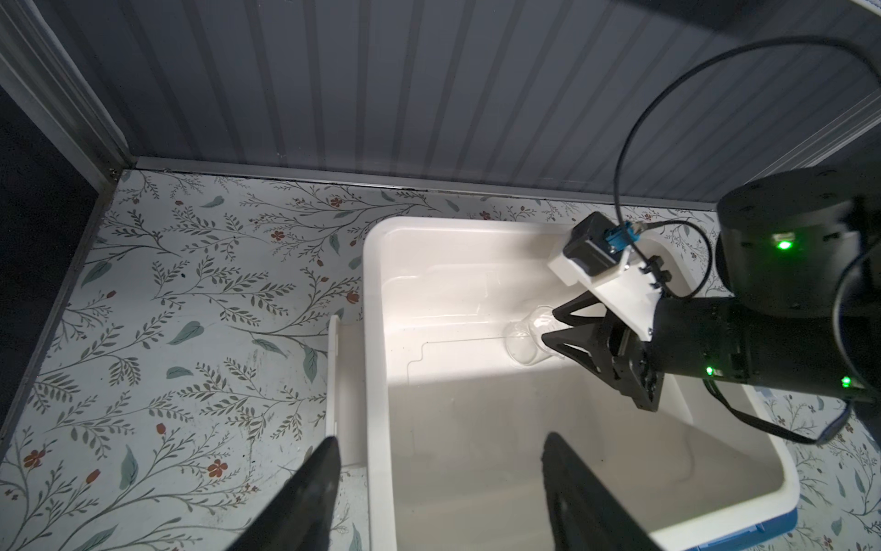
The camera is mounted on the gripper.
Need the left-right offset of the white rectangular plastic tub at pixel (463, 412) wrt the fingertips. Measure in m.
right 0.029
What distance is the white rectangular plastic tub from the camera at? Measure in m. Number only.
0.362
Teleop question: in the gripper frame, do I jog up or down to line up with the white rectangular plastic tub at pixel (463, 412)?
down
